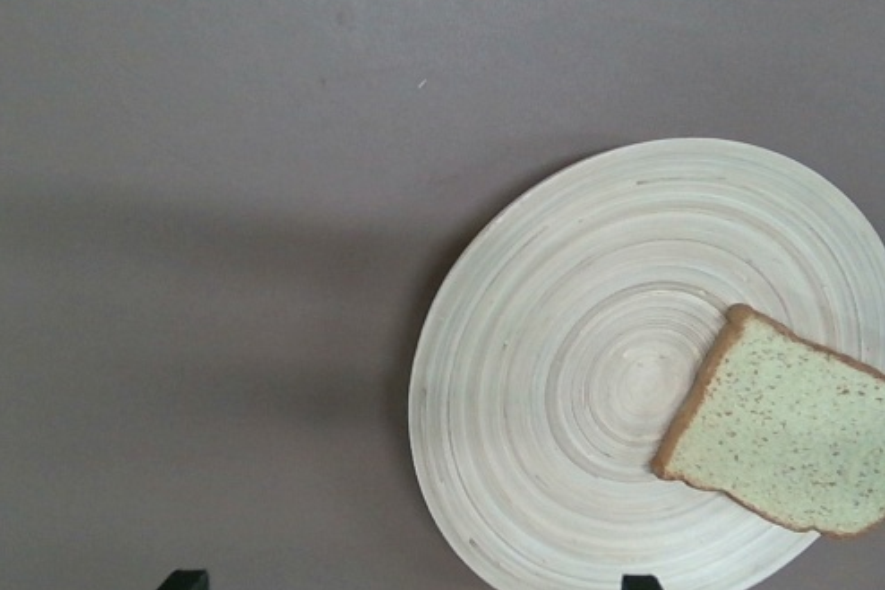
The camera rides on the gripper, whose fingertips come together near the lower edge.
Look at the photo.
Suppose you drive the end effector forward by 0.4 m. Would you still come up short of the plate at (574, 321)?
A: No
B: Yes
A
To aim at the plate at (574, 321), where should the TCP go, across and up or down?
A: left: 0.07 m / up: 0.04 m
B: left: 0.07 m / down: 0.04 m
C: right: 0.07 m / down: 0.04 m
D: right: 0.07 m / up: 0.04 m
D
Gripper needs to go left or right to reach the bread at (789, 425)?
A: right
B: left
A
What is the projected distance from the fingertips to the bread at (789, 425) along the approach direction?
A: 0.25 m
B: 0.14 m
A
